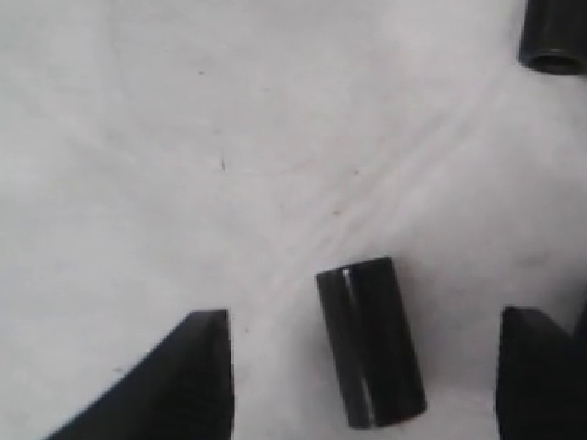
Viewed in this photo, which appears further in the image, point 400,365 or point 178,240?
point 178,240

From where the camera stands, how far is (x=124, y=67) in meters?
0.178

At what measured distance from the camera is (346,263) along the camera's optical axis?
0.549 ft

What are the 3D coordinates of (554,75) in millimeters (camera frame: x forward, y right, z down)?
(163, 62, -34)

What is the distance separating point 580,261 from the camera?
0.525ft

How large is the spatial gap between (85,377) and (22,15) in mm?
90

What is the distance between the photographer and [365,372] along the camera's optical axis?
0.149m

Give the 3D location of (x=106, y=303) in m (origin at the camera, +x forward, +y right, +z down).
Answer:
(0.175, -0.044, 0.019)

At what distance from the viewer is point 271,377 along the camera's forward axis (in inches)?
6.61

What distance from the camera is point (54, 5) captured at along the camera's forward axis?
182mm

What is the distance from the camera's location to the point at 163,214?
17.4 cm

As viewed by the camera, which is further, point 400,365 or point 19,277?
point 19,277

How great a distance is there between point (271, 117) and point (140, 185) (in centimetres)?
3.5

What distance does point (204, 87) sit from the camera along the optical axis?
0.175 metres

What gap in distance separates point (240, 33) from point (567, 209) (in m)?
0.089

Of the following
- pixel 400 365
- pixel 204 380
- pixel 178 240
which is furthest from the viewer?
pixel 178 240

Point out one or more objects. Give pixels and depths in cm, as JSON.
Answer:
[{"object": "sleeve", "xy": [371, 354], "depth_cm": 15.0}]

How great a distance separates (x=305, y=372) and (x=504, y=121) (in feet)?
0.246
